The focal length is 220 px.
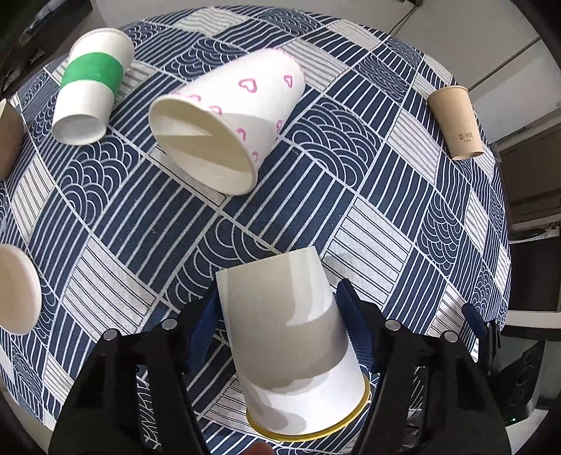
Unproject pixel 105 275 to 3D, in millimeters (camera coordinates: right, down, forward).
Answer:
(-127, 35, 117)

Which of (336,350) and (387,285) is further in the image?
(387,285)

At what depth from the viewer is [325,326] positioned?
8.7 centimetres

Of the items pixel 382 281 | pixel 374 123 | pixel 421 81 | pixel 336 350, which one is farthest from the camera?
pixel 421 81

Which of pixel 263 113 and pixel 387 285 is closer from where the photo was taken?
pixel 263 113

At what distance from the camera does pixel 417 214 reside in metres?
0.178

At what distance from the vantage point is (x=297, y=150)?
15.8 centimetres

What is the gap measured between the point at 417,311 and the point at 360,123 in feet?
0.617

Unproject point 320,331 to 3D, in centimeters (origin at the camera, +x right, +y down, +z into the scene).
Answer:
(1.8, 4.5, 8.5)

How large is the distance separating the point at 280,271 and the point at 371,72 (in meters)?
0.265

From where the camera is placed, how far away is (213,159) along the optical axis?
0.127 metres

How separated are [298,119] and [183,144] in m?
0.094

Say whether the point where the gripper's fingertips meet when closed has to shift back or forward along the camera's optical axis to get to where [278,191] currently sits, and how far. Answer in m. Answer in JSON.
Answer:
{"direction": "forward", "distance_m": 0.021}

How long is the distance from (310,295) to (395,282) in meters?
0.113

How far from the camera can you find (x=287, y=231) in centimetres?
14.9

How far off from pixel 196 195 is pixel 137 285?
0.249 ft

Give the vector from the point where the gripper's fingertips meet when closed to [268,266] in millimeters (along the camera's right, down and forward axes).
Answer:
(-5, -18, -37)

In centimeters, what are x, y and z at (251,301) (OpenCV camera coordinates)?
(-1.2, 3.2, 8.9)

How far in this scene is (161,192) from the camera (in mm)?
134

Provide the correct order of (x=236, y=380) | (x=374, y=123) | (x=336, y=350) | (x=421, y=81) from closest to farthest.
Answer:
(x=336, y=350) < (x=236, y=380) < (x=374, y=123) < (x=421, y=81)

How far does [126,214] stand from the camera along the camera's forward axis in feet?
0.417

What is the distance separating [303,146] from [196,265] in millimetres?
117

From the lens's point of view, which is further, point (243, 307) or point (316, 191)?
point (316, 191)

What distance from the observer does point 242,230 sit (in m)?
0.143

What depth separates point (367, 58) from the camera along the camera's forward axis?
203mm

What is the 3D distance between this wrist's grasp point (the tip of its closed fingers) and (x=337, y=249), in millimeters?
53

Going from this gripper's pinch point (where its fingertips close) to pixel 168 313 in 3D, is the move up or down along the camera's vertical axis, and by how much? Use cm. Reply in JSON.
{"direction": "down", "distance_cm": 2.3}
